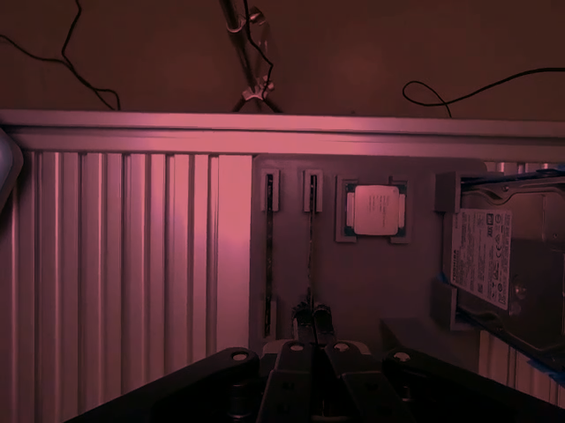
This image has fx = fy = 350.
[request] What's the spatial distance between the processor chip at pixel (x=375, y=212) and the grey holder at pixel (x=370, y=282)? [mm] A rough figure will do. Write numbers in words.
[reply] Sixty-three millimetres
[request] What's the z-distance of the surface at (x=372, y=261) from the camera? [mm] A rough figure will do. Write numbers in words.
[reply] Three hundred five millimetres
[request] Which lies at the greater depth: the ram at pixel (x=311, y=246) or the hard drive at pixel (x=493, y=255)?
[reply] The ram
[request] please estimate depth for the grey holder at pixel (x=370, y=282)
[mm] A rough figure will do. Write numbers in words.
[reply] Three hundred five millimetres
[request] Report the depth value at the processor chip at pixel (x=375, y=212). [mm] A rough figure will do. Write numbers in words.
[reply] Two hundred ninety millimetres
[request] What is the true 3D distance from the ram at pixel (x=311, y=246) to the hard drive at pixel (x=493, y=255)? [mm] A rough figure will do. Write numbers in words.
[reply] One hundred thirty-seven millimetres
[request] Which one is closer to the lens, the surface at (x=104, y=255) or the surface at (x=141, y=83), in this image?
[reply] The surface at (x=104, y=255)
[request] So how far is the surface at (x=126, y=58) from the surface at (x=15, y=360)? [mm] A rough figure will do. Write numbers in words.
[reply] One thousand eighty-five millimetres
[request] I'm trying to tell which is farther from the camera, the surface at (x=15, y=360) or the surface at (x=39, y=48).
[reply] The surface at (x=39, y=48)
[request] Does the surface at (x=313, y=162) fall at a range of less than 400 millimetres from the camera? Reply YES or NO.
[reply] YES
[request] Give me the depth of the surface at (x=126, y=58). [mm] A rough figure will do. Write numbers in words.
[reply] One thousand one hundred thirty-eight millimetres
